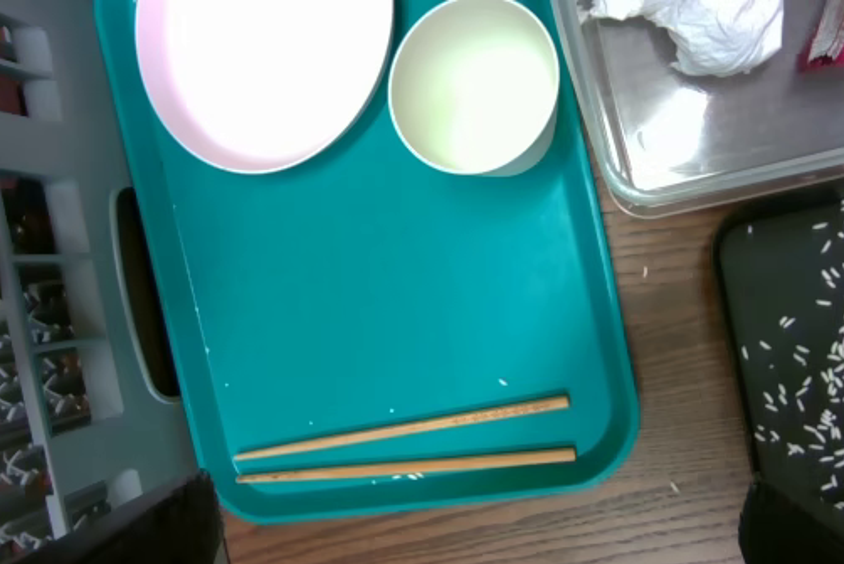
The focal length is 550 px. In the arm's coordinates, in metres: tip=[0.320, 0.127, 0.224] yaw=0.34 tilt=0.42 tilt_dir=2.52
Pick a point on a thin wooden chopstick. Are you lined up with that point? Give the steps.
Thin wooden chopstick: at (555, 403)
Going straight down, the gripper lands at: (577, 327)
Gap right in the picture: about -0.012 m
Gap up in the picture: about -0.045 m
Picture right, in the arm's axes = (cos(yaw), sin(yaw)) = (cos(0.34), sin(0.34)) = (0.943, 0.333)
Picture up, in the arm's axes = (-sin(yaw), cos(yaw)) = (-0.333, 0.943)
Move = gap right * picture right + gap up * picture up = -0.012 * (0.943, 0.333) + (-0.045) * (-0.333, 0.943) = (0.004, -0.046) m
Target = tip + move = (0.320, 0.127) + (0.004, -0.046) = (0.324, 0.081) m
Length of the move = sqrt(0.004^2 + (-0.046)^2) = 0.046 m
Lined up (within 0.02 m)? 0.046 >= 0.02, so no
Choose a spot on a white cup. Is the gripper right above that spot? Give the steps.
White cup: at (476, 73)
Going straight down, the gripper lands at: (577, 327)
Gap right in the picture: about -0.042 m
Gap up in the picture: about 0.122 m
Picture right, in the arm's axes = (cos(yaw), sin(yaw)) = (cos(0.34), sin(0.34)) = (0.943, 0.333)
Picture up, in the arm's axes = (-sin(yaw), cos(yaw)) = (-0.333, 0.943)
Move = gap right * picture right + gap up * picture up = -0.042 * (0.943, 0.333) + 0.122 * (-0.333, 0.943) = (-0.080, 0.101) m
Target = tip + move = (0.320, 0.127) + (-0.080, 0.101) = (0.240, 0.228) m
Length of the move = sqrt((-0.080)^2 + 0.101^2) = 0.129 m
Lined up (within 0.02 m)? 0.129 >= 0.02, so no
